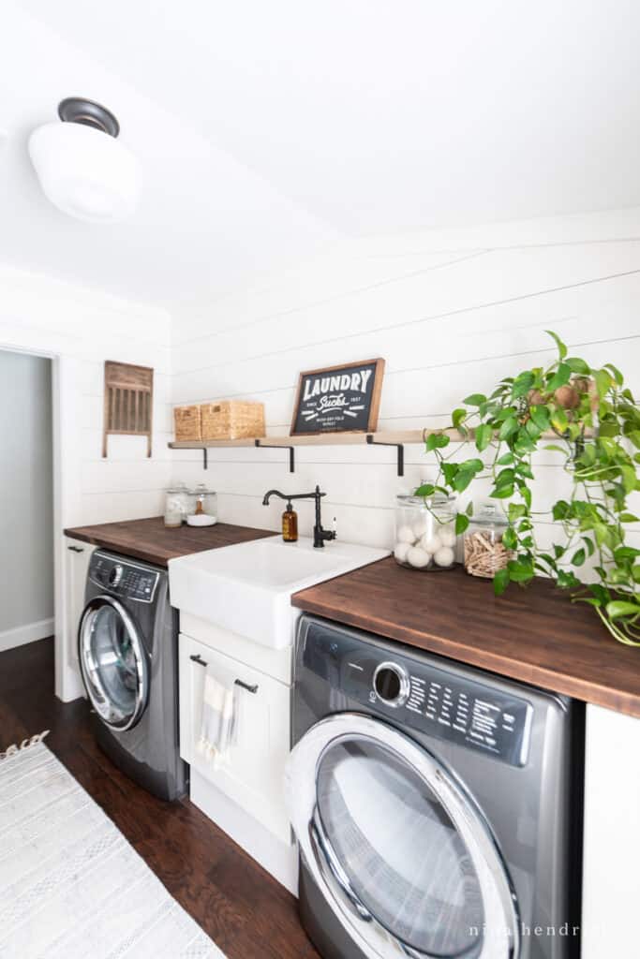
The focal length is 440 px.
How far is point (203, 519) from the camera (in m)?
2.39
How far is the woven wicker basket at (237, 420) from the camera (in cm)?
218.6
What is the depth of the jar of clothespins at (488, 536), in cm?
143.0
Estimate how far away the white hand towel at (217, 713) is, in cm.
145.7
